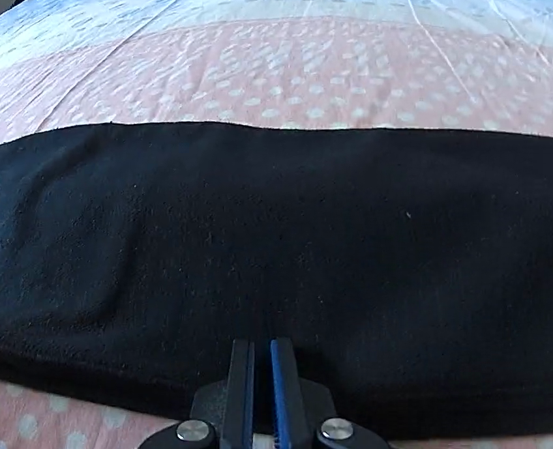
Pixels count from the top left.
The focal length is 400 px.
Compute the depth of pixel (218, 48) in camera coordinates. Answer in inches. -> 12.7 inches or so.
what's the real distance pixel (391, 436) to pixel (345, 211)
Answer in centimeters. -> I get 7.8 centimeters.
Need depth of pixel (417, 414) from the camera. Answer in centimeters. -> Estimated at 10.4 centimeters.
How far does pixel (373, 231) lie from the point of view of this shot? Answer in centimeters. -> Pixel (373, 231) sits about 13.6 centimeters away.
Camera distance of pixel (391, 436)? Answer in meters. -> 0.106 meters, roughly.
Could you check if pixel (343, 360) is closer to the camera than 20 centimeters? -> Yep
